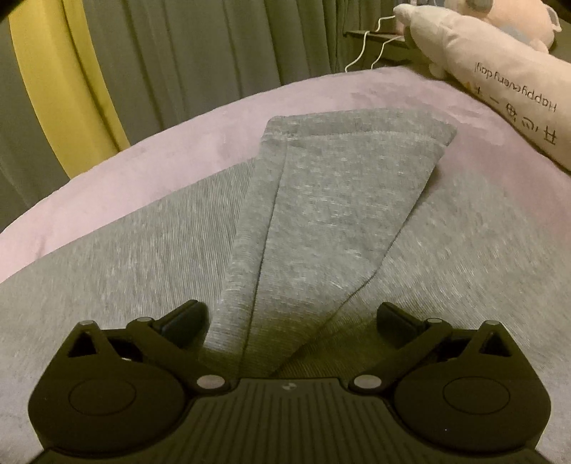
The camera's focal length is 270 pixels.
What's the range from the camera to the spot at pixel (x=81, y=196)?
A. 10.7cm B. 22.6cm C. 101.4cm D. 47.9cm
Answer:
B. 22.6cm
Check whether the distance from the camera to the spot at pixel (x=98, y=171) exceeds 10cm.
A. Yes B. No
Answer:
A. Yes
Tell me by how much the spot at pixel (x=231, y=111) is farther from the camera than the spot at pixel (x=158, y=404).
A. 24.6cm B. 72.4cm C. 42.2cm
Answer:
A. 24.6cm
Could you work out the distance between the spot at pixel (x=231, y=111) and the spot at pixel (x=81, y=196)?
A. 11.0cm B. 20.5cm
Answer:
B. 20.5cm
between the spot at pixel (x=247, y=155) and the spot at pixel (x=368, y=403) which is further from camera
A. the spot at pixel (x=368, y=403) B. the spot at pixel (x=247, y=155)
Answer:
B. the spot at pixel (x=247, y=155)
Depth reading at the spot at pixel (x=152, y=47)?
A. 60.8cm B. 94.2cm C. 145.8cm D. 225.9cm
Answer:
A. 60.8cm
